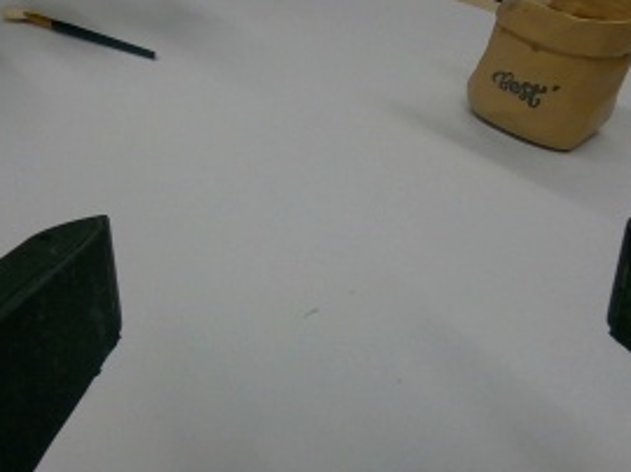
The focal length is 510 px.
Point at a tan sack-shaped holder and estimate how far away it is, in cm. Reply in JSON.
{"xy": [548, 75], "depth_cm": 27.0}
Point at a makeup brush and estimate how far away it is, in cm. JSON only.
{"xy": [15, 12], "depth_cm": 42.6}
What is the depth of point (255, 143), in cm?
28.8
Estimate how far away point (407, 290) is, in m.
0.206
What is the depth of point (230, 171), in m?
0.266
